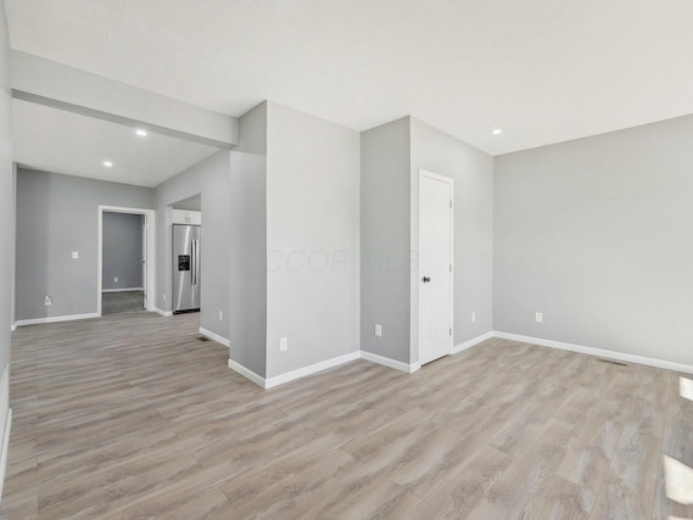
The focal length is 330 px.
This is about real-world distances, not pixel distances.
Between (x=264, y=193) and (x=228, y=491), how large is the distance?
228 cm

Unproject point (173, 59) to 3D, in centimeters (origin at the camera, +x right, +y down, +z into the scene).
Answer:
(-126, -146, 236)

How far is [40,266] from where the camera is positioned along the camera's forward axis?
5620mm

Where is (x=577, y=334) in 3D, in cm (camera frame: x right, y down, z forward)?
(289, 93, 415)

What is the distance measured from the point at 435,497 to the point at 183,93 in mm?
3485

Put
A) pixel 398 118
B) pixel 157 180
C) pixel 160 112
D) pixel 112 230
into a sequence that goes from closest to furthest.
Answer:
pixel 160 112
pixel 398 118
pixel 157 180
pixel 112 230

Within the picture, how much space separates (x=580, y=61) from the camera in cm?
245

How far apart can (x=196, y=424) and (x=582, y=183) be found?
4858mm

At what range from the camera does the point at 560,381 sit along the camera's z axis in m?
3.22

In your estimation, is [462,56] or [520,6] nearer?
[520,6]

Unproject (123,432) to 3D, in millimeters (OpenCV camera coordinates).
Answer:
(-1568, 1214, 2276)

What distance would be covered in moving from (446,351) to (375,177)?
7.32 ft

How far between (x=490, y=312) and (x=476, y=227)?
129cm

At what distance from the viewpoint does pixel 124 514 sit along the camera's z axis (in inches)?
61.6

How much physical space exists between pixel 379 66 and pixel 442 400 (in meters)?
2.76

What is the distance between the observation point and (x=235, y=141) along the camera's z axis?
3.38 meters

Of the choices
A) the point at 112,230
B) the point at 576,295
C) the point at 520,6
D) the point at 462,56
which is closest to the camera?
the point at 520,6

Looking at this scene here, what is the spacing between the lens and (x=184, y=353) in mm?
4059

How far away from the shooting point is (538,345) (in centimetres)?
442

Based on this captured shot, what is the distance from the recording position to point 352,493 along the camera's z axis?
1738 millimetres

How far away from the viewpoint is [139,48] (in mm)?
2232

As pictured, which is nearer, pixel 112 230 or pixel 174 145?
pixel 174 145

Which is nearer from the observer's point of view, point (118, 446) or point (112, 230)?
point (118, 446)
